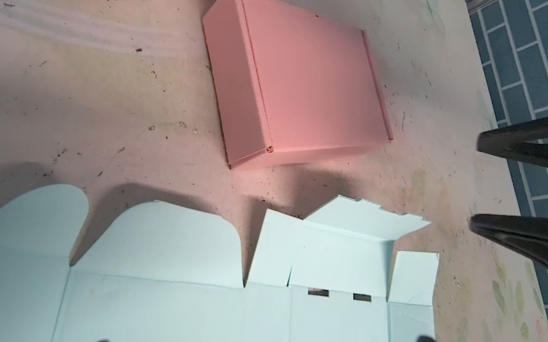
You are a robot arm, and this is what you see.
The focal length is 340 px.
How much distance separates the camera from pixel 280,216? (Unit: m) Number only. 0.237
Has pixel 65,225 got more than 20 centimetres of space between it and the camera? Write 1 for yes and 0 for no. 0
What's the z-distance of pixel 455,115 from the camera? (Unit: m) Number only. 0.548
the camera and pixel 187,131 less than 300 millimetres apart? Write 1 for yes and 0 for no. 1
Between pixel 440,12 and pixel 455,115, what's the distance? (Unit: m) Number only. 0.191
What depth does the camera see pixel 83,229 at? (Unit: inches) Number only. 6.6
